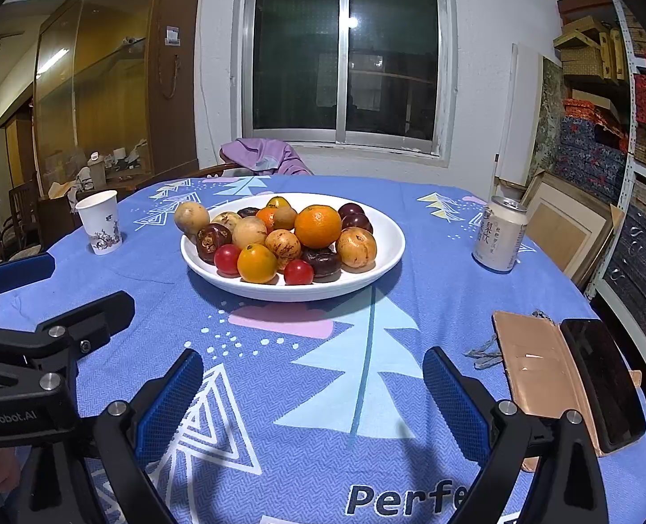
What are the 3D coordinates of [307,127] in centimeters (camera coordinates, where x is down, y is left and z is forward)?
(-77.6, 8.3, 144.3)

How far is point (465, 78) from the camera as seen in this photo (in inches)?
41.00

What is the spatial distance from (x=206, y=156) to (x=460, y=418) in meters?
1.661

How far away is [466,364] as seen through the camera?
0.619ft

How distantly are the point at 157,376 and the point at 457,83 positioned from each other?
1.584m

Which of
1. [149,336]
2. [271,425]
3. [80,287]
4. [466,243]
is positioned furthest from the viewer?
[466,243]

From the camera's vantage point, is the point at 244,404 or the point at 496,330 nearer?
the point at 244,404

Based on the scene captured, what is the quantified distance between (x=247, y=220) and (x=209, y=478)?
0.241 metres

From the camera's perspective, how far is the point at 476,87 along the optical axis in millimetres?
1051

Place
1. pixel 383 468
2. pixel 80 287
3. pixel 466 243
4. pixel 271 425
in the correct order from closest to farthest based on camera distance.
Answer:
pixel 383 468
pixel 271 425
pixel 80 287
pixel 466 243

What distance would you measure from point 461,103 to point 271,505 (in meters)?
1.587

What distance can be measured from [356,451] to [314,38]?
1703mm

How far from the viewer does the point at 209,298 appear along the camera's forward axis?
253 mm

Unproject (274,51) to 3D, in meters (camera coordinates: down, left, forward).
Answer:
(-1.214, 0.267, 1.219)

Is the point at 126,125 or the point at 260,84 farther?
the point at 260,84

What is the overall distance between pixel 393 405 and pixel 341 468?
0.058 m

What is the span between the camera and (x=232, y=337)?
212mm

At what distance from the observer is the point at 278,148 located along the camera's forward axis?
3.644 feet

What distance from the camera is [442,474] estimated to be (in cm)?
11.3

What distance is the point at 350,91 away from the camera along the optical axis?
129.2cm

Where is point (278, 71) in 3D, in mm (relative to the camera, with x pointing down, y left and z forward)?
(-1100, 245, 1283)

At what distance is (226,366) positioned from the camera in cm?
18.5

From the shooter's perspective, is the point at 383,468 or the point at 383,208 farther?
the point at 383,208
